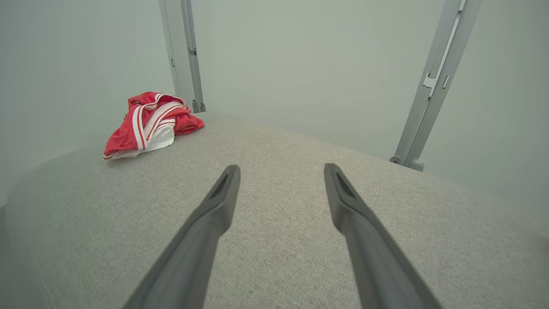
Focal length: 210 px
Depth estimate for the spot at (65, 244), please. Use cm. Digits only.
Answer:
23.9
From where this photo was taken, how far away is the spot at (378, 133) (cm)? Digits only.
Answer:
67.9
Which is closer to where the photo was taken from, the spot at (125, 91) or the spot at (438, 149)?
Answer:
spot at (438, 149)
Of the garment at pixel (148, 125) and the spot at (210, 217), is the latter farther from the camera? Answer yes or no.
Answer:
No
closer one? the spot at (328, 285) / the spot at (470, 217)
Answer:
spot at (328, 285)
